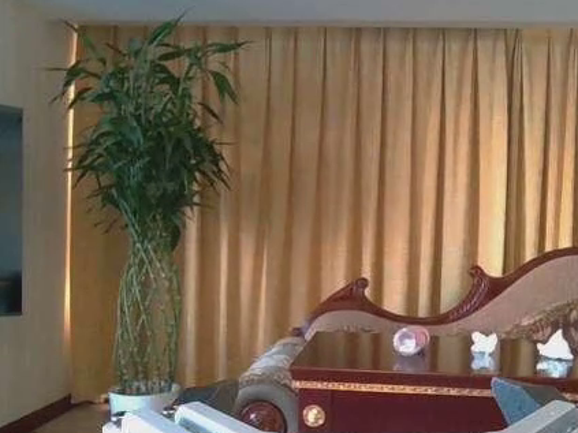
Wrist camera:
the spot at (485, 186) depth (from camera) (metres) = 3.088
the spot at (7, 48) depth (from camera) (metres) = 2.938
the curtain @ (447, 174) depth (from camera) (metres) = 3.140
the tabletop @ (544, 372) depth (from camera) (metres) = 1.029
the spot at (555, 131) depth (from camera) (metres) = 3.087
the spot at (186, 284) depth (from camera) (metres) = 3.301
